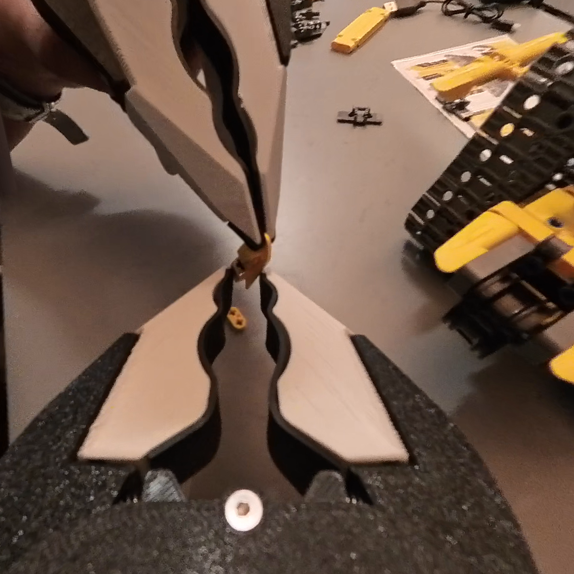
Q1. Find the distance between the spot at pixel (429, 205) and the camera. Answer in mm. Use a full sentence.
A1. Seen from the camera, the spot at pixel (429, 205) lies at a depth of 196 mm.

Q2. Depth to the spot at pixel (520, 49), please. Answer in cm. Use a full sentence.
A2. The spot at pixel (520, 49) lies at roughly 18.4 cm from the camera.

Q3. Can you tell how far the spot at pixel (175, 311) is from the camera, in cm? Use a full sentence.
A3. The camera is separated from the spot at pixel (175, 311) by 10.1 cm.

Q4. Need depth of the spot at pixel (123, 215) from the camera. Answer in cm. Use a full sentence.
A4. Looking through the camera, the spot at pixel (123, 215) is about 23.5 cm away.

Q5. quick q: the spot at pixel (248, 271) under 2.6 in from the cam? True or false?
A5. false

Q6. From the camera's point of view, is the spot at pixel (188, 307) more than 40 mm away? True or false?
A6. true

